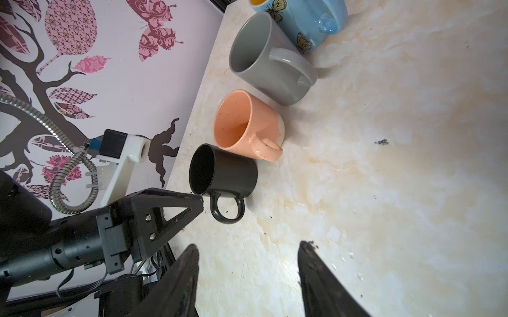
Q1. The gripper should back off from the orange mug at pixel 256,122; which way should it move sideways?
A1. Left.

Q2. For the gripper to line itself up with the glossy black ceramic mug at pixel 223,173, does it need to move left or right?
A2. Left.

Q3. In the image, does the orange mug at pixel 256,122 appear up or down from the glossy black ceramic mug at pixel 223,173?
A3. Up.

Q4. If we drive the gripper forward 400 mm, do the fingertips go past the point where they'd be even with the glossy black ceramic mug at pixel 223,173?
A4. Yes.

